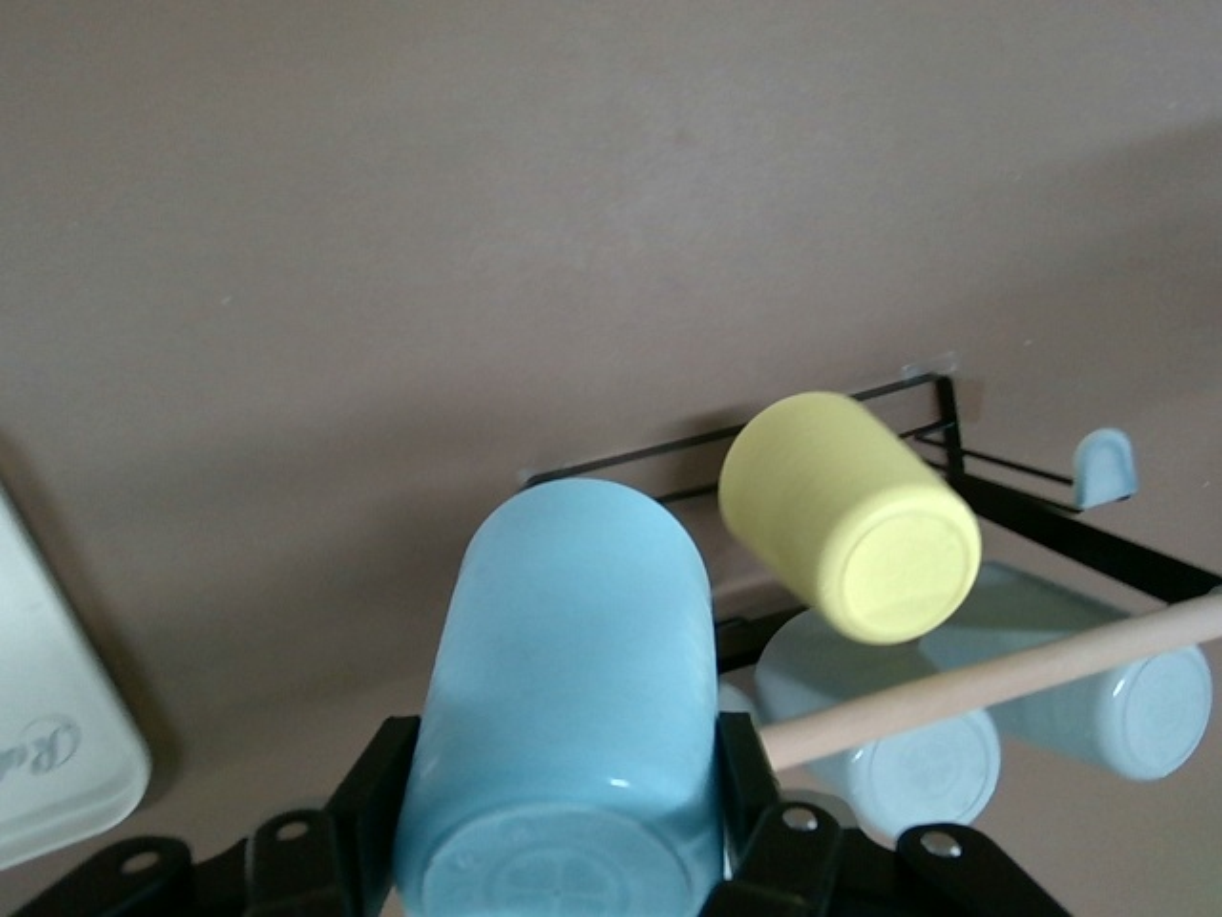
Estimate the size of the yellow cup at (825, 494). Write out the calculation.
Physical span ≈ 10.2 cm
Edges: (751, 420), (947, 616)
Span in the image = √((947 − 751)² + (616 − 420)²) = 277 px
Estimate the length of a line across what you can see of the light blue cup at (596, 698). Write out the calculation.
Physical span ≈ 5.6 cm
Edges: (428, 698), (716, 698)
Span in the image = 716 − 428 = 288 px
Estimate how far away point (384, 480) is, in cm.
36.6
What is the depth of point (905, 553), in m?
0.229
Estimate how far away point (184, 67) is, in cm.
31.6
